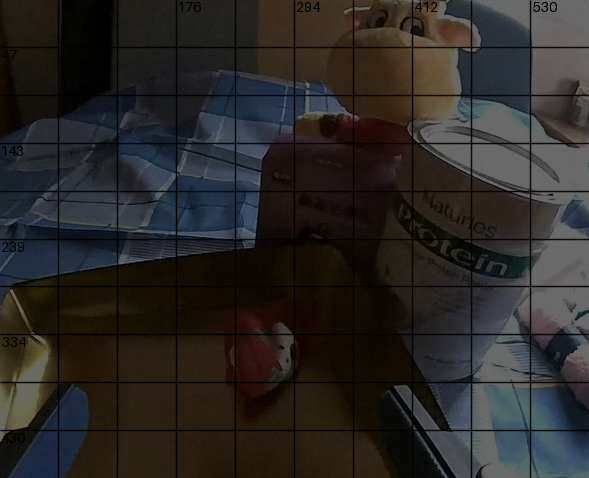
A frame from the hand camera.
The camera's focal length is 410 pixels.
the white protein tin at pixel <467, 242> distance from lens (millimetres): 233
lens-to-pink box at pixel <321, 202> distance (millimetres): 318
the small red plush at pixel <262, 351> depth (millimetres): 252
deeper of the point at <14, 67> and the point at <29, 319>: point at <14, 67>
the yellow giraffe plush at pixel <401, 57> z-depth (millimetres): 272
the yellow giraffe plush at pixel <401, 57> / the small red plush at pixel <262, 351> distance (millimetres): 229
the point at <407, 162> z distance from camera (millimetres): 261
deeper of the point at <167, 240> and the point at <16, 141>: point at <16, 141>
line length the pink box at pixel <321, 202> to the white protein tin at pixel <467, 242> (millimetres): 123
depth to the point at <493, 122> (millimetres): 754
